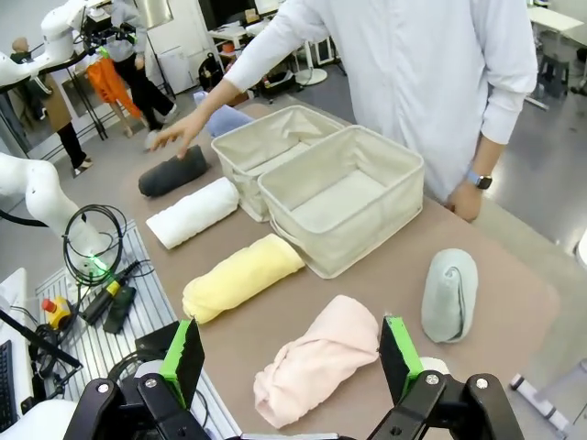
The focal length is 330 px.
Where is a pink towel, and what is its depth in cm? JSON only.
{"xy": [339, 344], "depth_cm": 45.8}
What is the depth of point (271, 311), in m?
0.607
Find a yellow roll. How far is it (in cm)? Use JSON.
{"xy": [260, 265], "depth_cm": 59.8}
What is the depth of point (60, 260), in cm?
221.9
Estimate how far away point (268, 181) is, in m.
0.681
